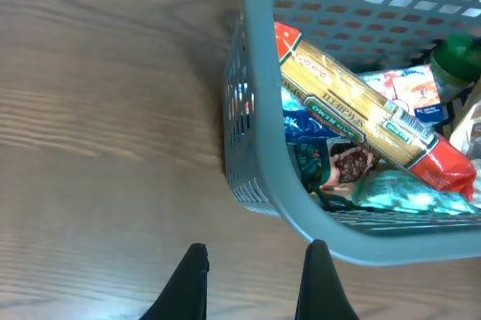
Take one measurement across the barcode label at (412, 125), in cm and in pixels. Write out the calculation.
Actual size ≈ 4.3 cm
Edge pixels: (395, 113), (431, 138)
Apparent size = √((431 − 395)² + (138 − 113)²) = 44 px
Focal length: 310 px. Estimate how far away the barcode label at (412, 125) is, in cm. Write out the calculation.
Distance from the camera = focal length × actual size ÷ apparent size = 310 × 4.3 ÷ 44 = 30.3 cm
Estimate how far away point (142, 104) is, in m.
0.453
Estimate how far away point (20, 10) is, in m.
0.450
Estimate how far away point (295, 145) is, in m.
0.427
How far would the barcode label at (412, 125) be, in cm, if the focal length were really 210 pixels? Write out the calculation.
Distance from the camera = focal length × actual size ÷ apparent size = 210 × 4.3 ÷ 44 = 20.5 cm
